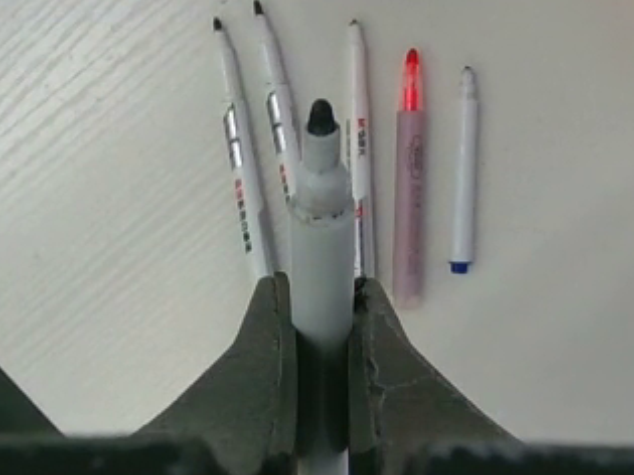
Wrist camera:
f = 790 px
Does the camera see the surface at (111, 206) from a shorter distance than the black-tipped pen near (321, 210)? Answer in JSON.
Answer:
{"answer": false}
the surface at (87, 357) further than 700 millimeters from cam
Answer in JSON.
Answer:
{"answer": false}
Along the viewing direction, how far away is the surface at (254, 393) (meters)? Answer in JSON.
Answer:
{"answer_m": 0.091}
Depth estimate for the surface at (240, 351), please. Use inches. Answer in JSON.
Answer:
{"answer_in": 4.2}
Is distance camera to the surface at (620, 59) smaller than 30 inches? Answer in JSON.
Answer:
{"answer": true}
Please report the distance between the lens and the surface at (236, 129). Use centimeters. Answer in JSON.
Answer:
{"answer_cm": 31.7}
